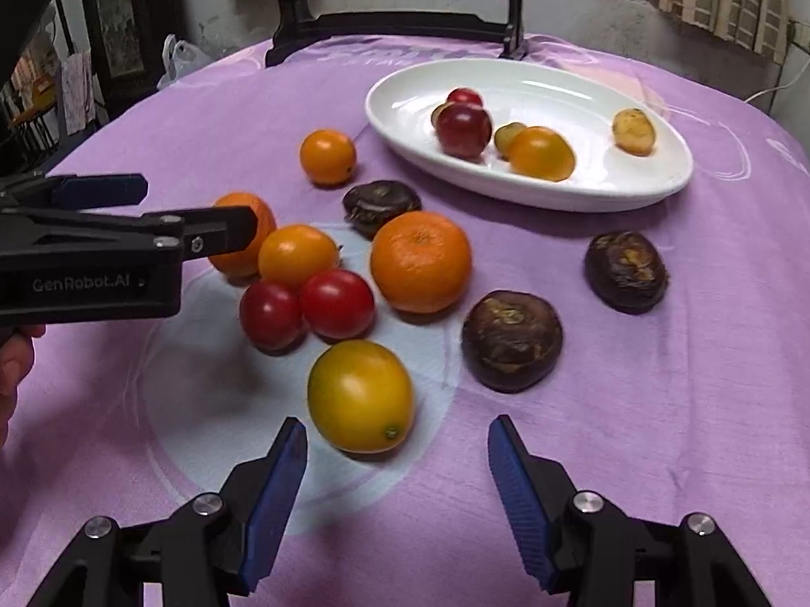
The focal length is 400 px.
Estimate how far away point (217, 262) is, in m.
0.186
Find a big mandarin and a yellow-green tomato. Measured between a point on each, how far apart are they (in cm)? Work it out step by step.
Big mandarin: pixel (420, 260), depth: about 16.1 cm
Yellow-green tomato: pixel (359, 396), depth: about 12.3 cm
Gap across the image: about 5.2 cm
Depth gap = 16.1 - 12.3 = 3.8 cm
Straight-line distance = sqrt(gap across the image^2 + depth gap^2) = sqrt(5.2^2 + 3.8^2) = 6.4 cm
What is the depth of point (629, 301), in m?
0.170
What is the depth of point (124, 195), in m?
0.172
